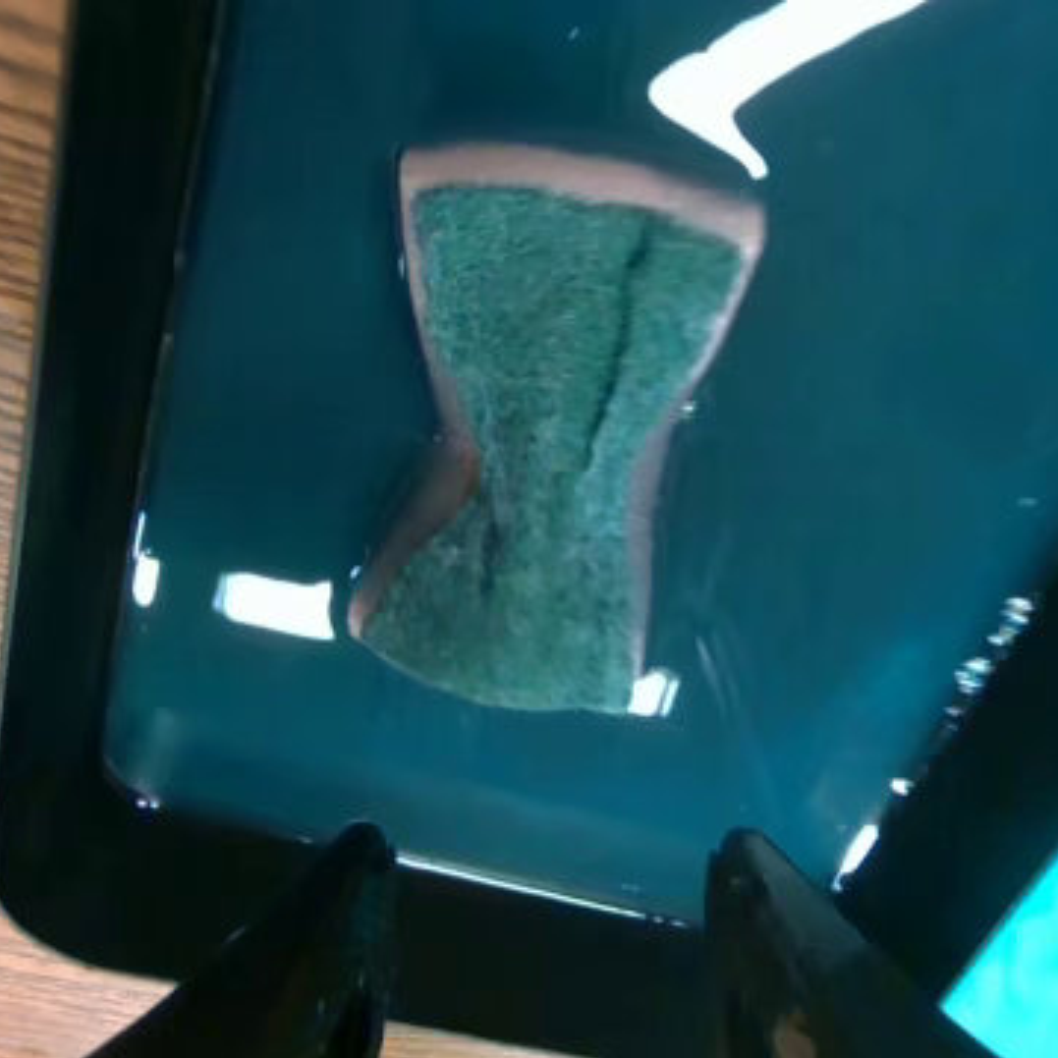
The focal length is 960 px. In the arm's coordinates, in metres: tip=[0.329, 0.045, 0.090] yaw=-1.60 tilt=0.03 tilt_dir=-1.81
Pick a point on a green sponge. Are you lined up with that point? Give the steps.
Green sponge: at (567, 443)
Spot straight below the gripper: (541, 537)
Error right in the image ≈ 0.004 m
Error up in the image ≈ 0.017 m
Image right, in the arm's axes = (cos(yaw), sin(yaw)) = (cos(-1.60), sin(-1.60)) = (-0.029, -1.000)
Image up, in the arm's axes = (-sin(yaw), cos(yaw)) = (1.000, -0.029)
Move = error right · image right + error up · image up = 0.004 · (-0.029, -1.000) + 0.017 · (1.000, -0.029) = (0.017, -0.004) m
Target = tip + move = (0.329, 0.045) + (0.017, -0.004) = (0.346, 0.041) m
Length of the move = √(0.017² + (-0.004)²) = 0.017 m
Lined up (within 0.02 m)? 0.017 < 0.02, so yes
